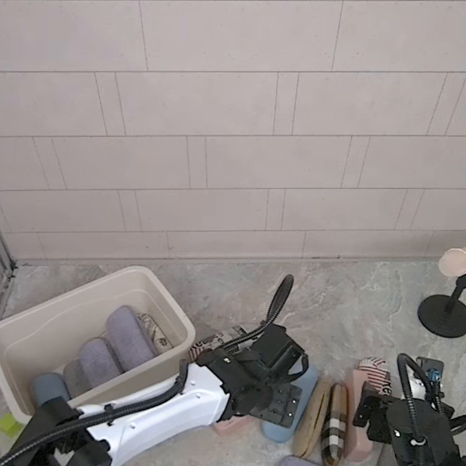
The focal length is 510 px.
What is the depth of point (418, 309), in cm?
113.4
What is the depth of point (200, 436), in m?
0.936
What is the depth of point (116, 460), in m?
0.489
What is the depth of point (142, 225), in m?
1.185
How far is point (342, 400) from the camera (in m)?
0.919
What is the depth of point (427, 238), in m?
1.226
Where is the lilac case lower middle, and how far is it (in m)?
(100, 365), 0.945 m
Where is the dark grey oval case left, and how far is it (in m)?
(76, 379), 0.975 m
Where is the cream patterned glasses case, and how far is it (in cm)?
(157, 340), 99.2 cm
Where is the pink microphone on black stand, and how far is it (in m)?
(449, 317), 1.102 m
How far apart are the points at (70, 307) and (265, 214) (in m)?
0.491
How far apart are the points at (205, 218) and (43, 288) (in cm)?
40.5
